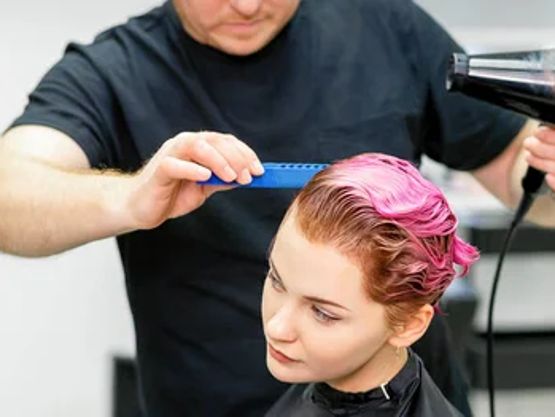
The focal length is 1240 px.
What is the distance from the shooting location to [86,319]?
13.0 feet

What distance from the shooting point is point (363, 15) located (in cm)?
200

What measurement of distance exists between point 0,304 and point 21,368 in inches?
8.9

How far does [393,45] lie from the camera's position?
1985 millimetres

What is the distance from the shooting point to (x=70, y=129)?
180 cm

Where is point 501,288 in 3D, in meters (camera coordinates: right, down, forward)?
(0.73, 0.26, 4.00)

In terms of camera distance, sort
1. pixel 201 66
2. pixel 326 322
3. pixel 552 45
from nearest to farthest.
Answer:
pixel 326 322 < pixel 201 66 < pixel 552 45

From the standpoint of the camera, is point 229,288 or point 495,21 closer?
point 229,288

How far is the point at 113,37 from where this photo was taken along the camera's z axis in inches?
77.6

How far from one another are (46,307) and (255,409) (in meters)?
2.21

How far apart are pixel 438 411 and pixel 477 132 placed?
0.68 metres

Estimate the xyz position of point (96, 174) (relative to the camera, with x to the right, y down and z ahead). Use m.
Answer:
(-0.24, -0.05, 1.65)

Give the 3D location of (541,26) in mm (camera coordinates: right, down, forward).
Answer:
(874, -603, 4099)

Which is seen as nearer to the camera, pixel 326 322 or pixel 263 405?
pixel 326 322

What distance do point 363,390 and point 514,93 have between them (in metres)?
0.45

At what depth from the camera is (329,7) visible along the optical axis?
2006 mm

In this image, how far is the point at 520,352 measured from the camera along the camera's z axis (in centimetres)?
377

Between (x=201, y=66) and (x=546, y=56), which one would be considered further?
(x=201, y=66)

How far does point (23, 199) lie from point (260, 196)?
1.19 feet

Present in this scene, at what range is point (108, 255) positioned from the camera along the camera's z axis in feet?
12.9

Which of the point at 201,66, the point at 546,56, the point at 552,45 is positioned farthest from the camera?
the point at 552,45

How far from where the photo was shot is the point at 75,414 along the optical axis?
404cm

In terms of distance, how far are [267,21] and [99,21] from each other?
2.07 m
